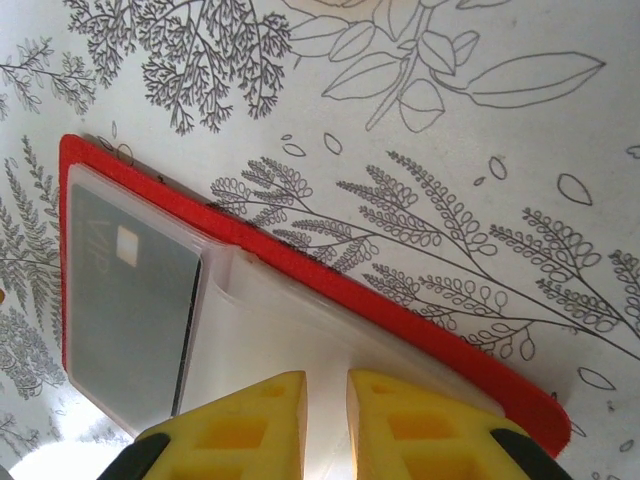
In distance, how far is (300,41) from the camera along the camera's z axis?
8.5 centimetres

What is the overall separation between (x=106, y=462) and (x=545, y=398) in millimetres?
195

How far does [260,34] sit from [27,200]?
0.418 ft

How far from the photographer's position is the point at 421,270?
0.279 feet

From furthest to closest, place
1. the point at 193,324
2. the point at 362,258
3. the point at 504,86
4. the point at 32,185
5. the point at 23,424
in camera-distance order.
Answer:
the point at 23,424 > the point at 32,185 > the point at 193,324 > the point at 362,258 > the point at 504,86

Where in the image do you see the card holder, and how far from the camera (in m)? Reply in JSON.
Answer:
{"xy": [329, 284], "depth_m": 0.095}

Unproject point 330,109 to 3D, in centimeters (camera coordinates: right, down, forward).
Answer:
(0.2, -2.8, 8.5)

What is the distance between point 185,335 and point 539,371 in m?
0.094

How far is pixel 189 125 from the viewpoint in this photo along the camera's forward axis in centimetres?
10.5

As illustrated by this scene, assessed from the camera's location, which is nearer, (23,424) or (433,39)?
(433,39)

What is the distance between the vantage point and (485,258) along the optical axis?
0.078 meters

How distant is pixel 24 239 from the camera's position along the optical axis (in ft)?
0.538

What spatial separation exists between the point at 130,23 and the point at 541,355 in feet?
0.427

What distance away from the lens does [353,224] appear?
0.295ft

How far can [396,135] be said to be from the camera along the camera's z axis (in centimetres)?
8.0

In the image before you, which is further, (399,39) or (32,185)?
(32,185)

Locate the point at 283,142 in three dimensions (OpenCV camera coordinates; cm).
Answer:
(-0.9, -2.3, 9.3)

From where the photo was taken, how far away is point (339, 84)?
0.272 ft
